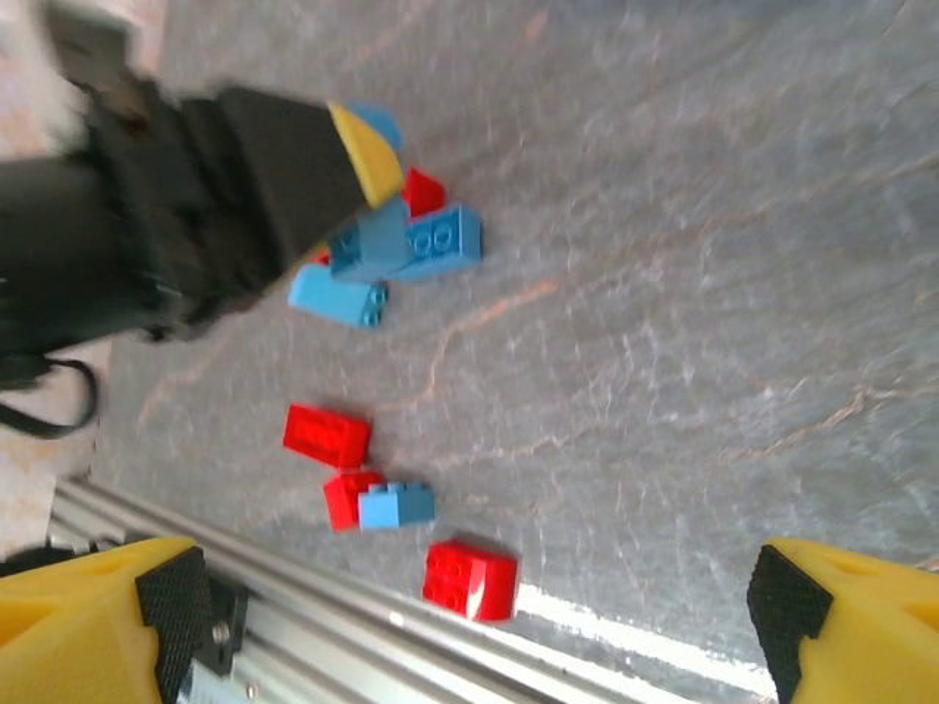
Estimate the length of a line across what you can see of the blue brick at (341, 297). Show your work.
Physical size ~ 5.9 cm
Edges: (294, 282), (381, 310)
Apparent size = sqrt((381 - 294)**2 + (310 - 282)**2) = 91 px
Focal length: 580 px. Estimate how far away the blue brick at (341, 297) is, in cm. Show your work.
Depth = focal length * physical size / apparent size = 580 * 5.9 / 91 = 37.6 cm
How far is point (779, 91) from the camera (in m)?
0.264
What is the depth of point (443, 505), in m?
0.344
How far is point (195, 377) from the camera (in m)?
0.534
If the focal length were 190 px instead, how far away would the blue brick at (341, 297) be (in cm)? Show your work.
Depth = focal length * physical size / apparent size = 190 * 5.9 / 91 = 12.3 cm
